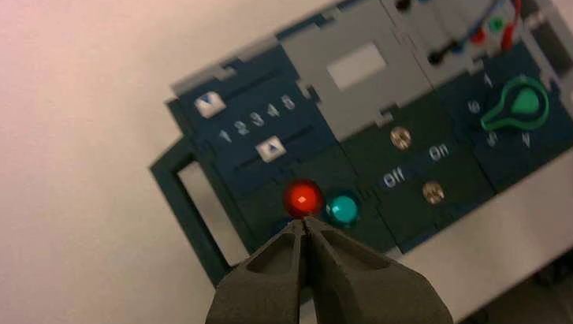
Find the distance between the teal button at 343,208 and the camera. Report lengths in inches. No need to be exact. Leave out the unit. 11
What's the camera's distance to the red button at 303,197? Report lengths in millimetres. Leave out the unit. 273
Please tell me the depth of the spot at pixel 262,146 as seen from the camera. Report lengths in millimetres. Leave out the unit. 285
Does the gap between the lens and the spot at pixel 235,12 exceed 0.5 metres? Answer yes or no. No.
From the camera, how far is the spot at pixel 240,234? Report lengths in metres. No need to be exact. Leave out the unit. 0.28
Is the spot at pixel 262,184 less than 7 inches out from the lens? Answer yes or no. No.
